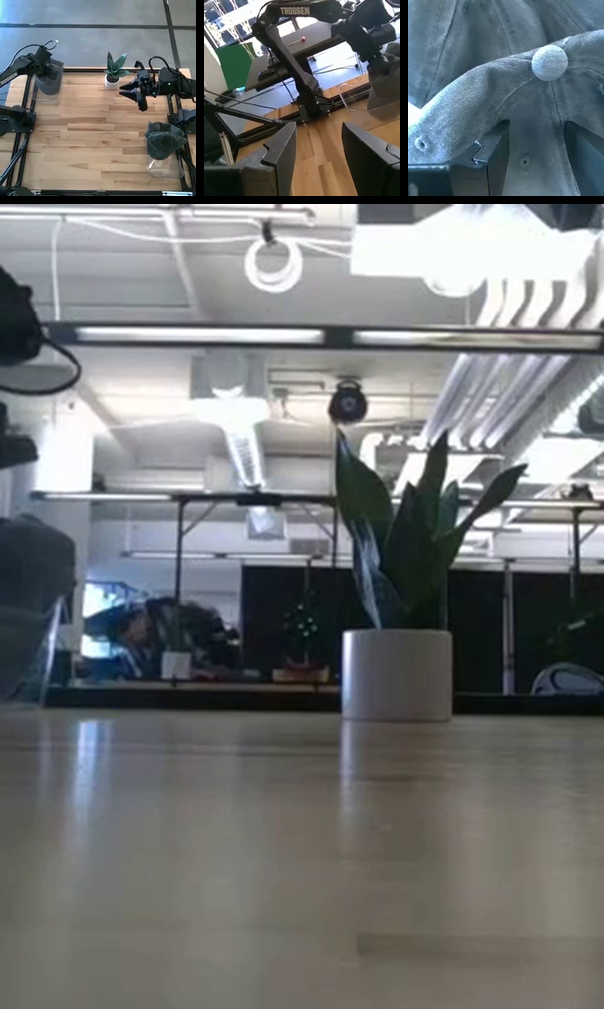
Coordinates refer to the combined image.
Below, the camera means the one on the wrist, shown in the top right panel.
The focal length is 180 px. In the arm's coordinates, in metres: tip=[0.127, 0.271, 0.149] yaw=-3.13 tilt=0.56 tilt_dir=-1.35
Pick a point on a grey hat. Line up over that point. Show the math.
Grey hat: at (567, 93)
Spot straight below the gripper: (541, 130)
Gap right in the picture ≈ 0.015 m
Gap up in the picture ≈ 0.020 m
Picture right, in the arm's axes = (cos(yaw), sin(yaw)) = (cos(-3.13), sin(-3.13)) = (-1.000, -0.012)
Picture up, in the arm's axes = (-sin(yaw), cos(yaw)) = (0.012, -1.000)
Move = gap right × picture right + gap up × picture up = 0.015 × (-1.000, -0.012) + 0.020 × (0.012, -1.000) = (-0.015, -0.020) m
New position = tip + move = (0.127, 0.271) + (-0.015, -0.020) = (0.112, 0.251) m
Length of the move = √((-0.015)² + (-0.020)²) = 0.025 m
Lined up to begin with (within 0.02 m)? 0.025 ≥ 0.02, so no
